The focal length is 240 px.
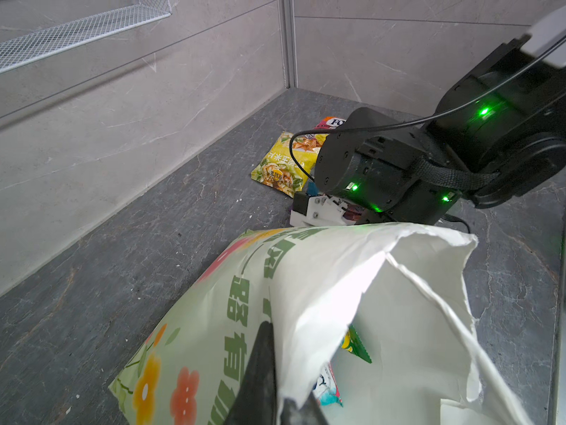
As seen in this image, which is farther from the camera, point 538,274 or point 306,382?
point 538,274

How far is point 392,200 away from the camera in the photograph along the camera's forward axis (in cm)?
20.5

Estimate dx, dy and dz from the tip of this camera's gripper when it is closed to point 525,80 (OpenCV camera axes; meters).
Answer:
(0.168, -0.130, 0.066)

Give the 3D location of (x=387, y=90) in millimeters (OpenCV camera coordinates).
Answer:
(304, -333, 690)

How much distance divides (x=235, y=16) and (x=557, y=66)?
2.157ft

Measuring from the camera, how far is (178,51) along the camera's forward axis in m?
0.516

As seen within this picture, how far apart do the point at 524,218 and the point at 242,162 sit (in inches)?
21.36

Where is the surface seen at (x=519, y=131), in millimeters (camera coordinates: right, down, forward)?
(156, -50, 159)

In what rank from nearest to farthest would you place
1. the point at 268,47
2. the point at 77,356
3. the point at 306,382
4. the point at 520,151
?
the point at 306,382, the point at 520,151, the point at 77,356, the point at 268,47

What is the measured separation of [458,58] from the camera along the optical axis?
1.818 feet

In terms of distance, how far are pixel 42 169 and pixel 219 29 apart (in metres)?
0.476

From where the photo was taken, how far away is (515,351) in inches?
11.82

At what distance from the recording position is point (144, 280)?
40.7 centimetres

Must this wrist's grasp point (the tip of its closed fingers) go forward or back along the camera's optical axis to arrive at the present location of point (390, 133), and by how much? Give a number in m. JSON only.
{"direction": "forward", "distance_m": 0.079}

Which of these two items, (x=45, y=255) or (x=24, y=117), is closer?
(x=24, y=117)

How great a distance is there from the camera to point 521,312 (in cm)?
32.5

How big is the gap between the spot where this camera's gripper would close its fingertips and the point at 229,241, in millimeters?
357

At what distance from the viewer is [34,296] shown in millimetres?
408

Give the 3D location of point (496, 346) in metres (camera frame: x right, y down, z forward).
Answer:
(0.259, 0.151, 0.305)

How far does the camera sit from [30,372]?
0.336 m

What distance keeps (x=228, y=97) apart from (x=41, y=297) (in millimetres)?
579

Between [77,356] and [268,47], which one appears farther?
[268,47]

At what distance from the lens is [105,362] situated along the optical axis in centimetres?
33.5

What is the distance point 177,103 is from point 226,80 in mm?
163

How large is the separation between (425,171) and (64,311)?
540mm

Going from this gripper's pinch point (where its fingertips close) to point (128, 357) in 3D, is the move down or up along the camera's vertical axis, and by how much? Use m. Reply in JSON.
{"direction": "down", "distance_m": 0.143}

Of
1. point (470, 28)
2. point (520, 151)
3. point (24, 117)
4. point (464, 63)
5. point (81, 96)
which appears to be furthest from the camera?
point (464, 63)
